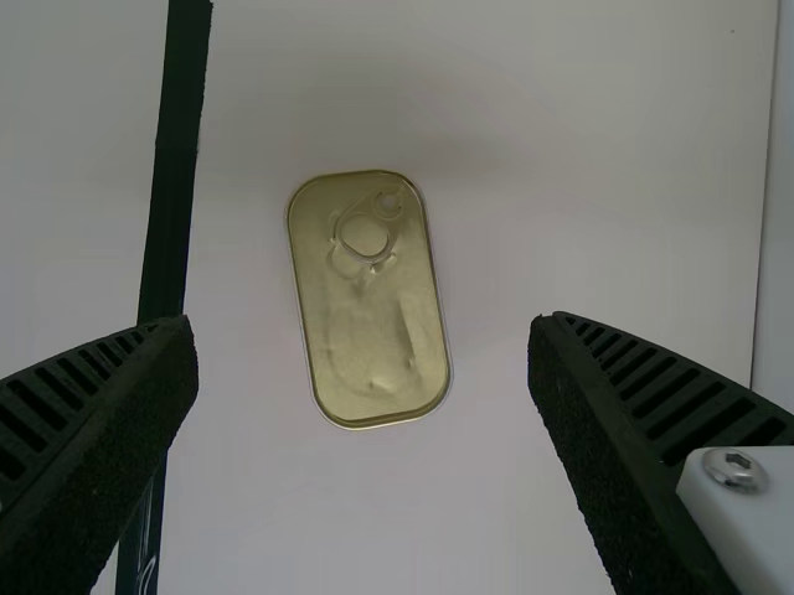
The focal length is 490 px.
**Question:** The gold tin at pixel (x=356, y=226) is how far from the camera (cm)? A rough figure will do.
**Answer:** 19

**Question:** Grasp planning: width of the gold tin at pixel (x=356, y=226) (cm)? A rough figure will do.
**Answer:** 5

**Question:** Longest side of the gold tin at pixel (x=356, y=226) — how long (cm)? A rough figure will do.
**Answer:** 10

